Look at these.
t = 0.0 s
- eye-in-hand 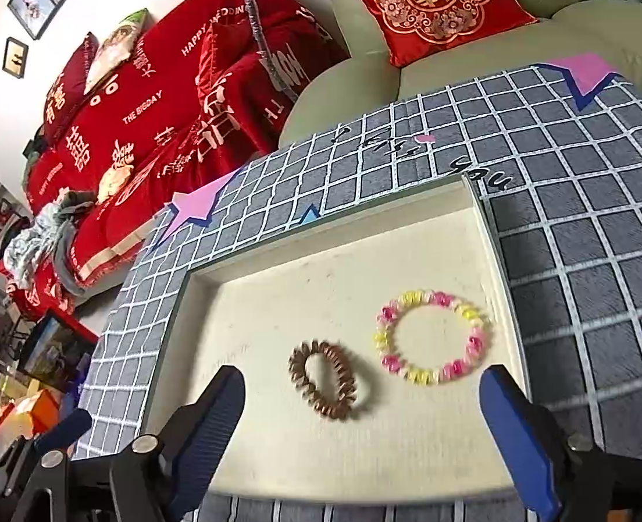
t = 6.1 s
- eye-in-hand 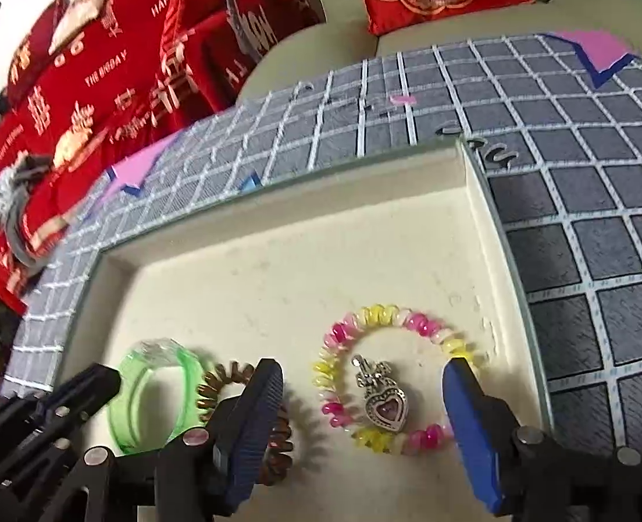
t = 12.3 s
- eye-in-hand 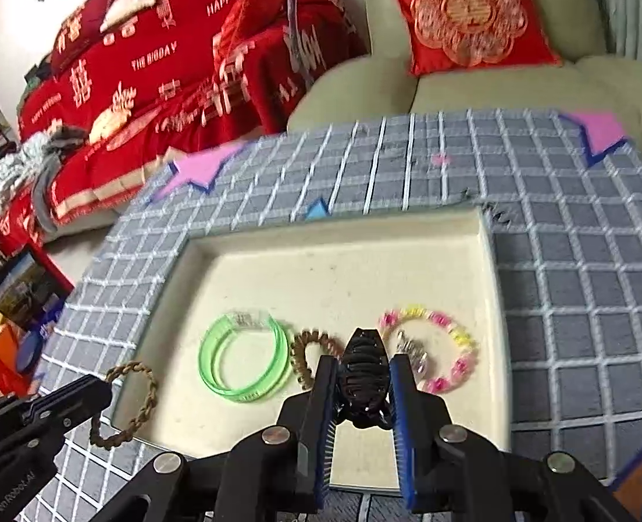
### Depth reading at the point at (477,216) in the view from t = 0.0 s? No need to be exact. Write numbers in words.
nine inches

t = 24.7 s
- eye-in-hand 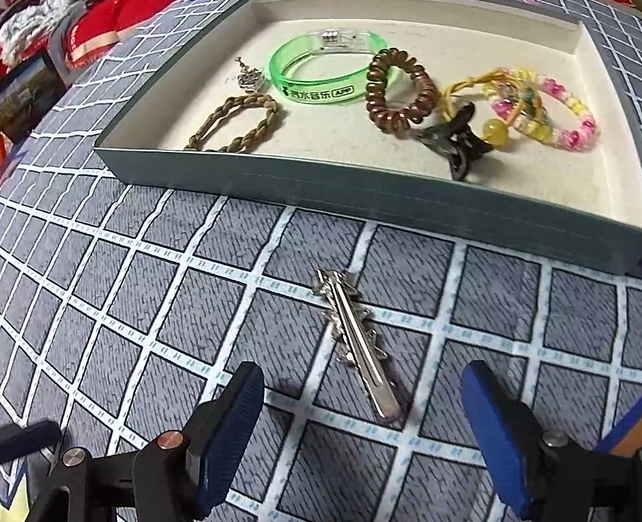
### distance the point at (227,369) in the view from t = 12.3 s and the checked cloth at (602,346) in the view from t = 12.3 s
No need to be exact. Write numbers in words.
eleven inches

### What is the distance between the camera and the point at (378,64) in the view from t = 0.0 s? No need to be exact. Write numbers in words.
thirty-two inches

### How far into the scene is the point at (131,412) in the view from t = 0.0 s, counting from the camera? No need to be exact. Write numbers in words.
thirteen inches

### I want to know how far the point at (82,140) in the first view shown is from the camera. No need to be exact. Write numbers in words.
sixty-seven inches

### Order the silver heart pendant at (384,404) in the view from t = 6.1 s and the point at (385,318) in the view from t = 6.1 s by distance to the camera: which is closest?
the silver heart pendant at (384,404) in the view from t = 6.1 s

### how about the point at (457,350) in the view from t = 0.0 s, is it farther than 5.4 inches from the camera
yes

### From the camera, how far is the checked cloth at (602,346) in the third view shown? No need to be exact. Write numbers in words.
seven inches

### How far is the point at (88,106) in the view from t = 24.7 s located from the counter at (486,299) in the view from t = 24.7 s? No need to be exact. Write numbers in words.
sixteen inches

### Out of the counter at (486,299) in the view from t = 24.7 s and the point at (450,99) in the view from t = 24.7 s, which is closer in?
the counter at (486,299) in the view from t = 24.7 s

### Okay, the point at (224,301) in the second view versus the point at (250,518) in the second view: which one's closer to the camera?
the point at (250,518) in the second view

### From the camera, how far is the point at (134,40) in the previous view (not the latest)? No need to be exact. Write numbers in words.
fifty-three inches

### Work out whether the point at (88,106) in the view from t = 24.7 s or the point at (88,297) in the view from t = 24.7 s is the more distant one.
the point at (88,106) in the view from t = 24.7 s

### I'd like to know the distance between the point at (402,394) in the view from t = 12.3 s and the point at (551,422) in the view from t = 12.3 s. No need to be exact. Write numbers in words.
six inches

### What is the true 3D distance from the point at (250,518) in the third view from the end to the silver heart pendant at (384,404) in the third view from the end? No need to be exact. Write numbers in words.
three inches

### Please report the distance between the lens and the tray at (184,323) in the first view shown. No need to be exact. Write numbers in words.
thirteen inches

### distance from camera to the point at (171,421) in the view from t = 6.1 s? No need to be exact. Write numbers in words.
seven inches

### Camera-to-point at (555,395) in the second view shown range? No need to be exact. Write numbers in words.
four inches

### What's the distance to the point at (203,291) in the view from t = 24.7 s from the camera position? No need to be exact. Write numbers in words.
six inches

